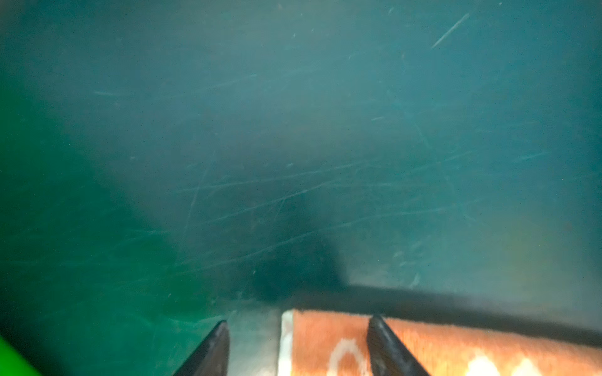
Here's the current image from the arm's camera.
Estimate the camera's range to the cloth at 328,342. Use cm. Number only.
9.6
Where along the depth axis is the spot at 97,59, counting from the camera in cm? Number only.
11.2
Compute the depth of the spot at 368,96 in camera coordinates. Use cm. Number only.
11.2
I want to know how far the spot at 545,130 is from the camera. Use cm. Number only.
11.3
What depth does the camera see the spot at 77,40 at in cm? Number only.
11.1
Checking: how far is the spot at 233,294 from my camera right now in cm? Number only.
11.4
